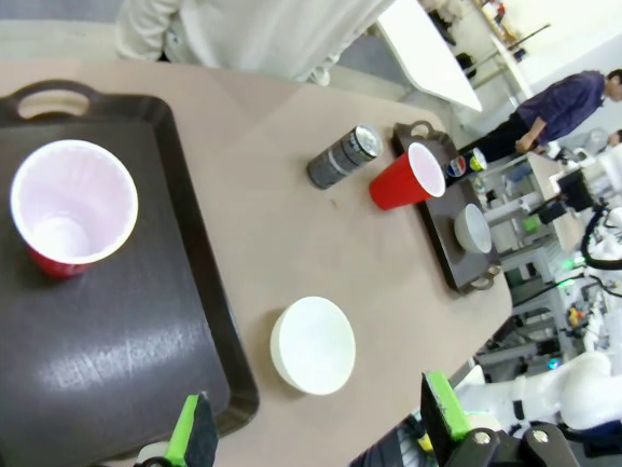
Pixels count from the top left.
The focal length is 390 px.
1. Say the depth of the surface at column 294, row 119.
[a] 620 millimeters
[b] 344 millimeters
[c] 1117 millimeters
[a]
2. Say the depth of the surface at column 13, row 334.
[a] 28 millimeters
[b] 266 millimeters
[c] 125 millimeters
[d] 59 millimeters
[b]
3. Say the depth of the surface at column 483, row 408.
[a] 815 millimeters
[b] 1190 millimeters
[a]
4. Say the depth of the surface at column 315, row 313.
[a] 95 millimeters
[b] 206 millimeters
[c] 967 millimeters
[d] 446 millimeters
[d]
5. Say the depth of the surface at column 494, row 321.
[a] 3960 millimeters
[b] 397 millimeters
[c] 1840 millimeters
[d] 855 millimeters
[d]
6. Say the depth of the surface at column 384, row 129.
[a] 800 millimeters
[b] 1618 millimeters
[a]
